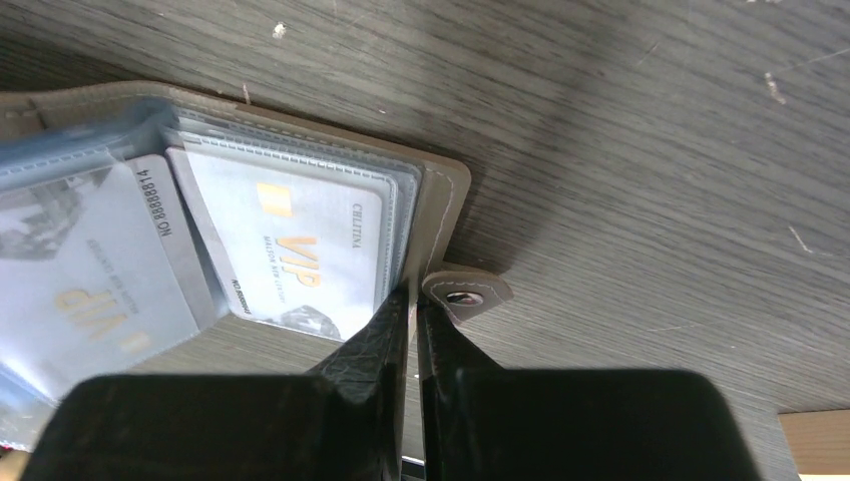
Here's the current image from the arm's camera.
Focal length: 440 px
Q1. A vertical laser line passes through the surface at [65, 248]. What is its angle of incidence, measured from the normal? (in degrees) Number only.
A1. 48

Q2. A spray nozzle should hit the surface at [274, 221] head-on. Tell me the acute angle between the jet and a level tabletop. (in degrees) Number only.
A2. 84

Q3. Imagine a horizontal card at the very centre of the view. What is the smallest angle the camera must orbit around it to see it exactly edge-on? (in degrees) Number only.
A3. 40

